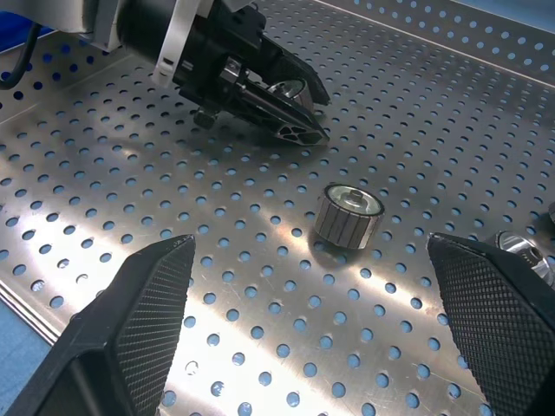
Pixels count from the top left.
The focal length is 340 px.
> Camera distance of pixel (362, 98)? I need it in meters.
~0.314 m
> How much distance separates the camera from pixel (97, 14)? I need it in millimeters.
~180 mm
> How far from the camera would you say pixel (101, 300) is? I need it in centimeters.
~6.7 cm
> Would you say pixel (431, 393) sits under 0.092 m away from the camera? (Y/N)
N
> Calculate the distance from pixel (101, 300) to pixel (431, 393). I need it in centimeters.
~16.5 cm
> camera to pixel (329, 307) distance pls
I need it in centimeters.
~18.7 cm
